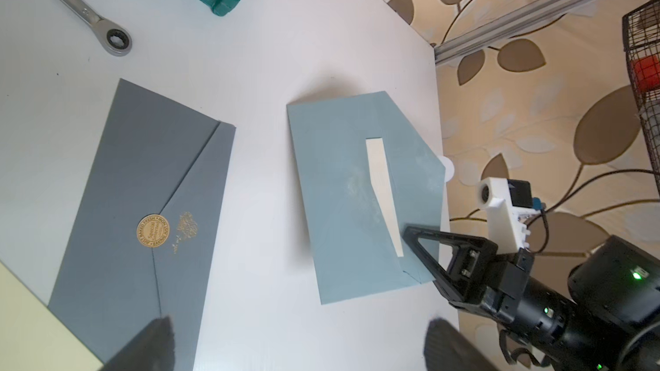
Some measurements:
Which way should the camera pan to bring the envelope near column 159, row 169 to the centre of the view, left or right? left
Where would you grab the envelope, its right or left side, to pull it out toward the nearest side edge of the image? left
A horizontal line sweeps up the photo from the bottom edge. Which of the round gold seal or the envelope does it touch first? the round gold seal
